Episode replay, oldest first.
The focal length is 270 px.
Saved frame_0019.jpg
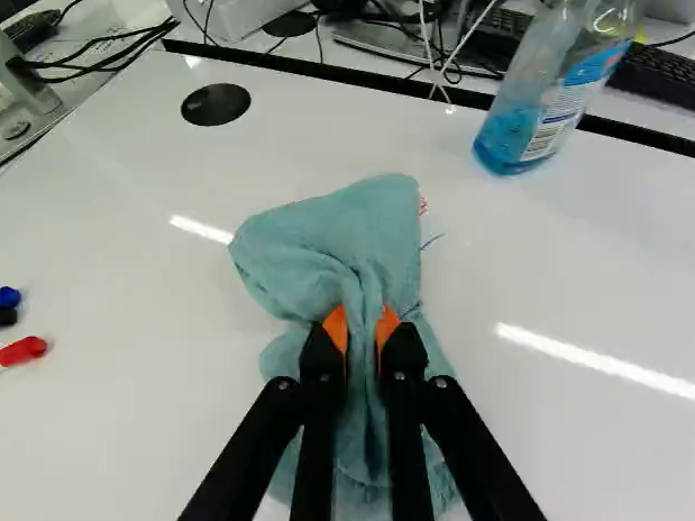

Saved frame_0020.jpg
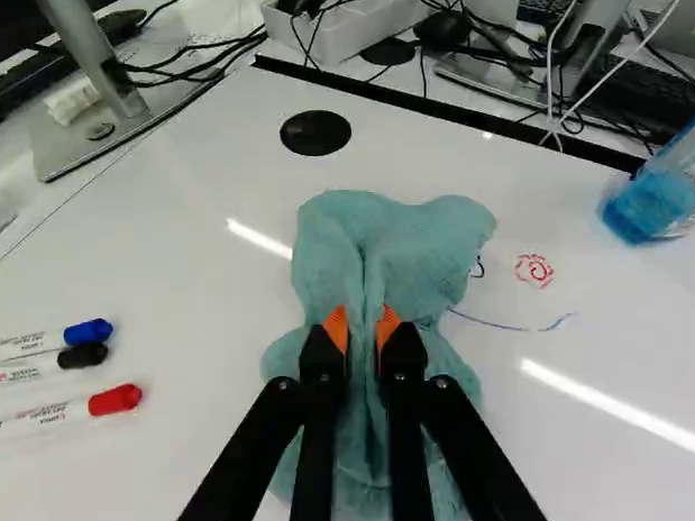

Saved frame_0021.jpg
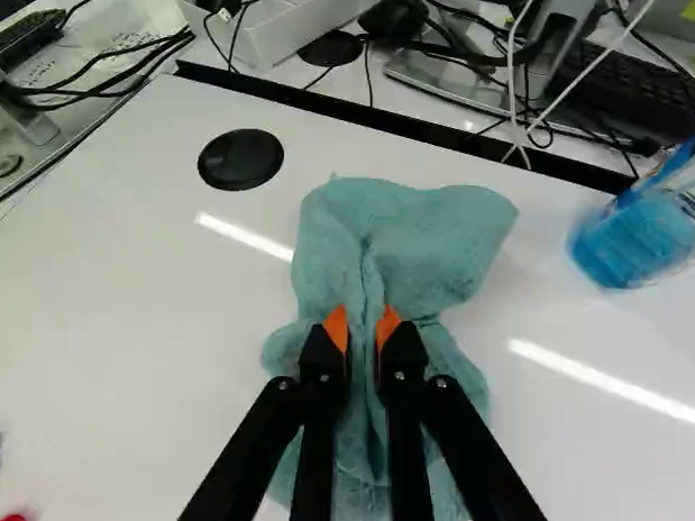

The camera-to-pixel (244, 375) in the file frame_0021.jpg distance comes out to 19.5 cm.
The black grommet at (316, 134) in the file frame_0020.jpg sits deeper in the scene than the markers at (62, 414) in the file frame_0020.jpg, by 16.4 cm.
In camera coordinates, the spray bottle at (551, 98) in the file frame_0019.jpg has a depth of 21.5 cm.
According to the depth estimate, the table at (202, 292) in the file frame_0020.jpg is 24.0 cm from the camera.
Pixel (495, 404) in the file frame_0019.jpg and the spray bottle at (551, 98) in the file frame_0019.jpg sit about 25.0 cm from each other.
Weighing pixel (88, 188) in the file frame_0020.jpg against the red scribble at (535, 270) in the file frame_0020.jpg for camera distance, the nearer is the red scribble at (535, 270) in the file frame_0020.jpg.
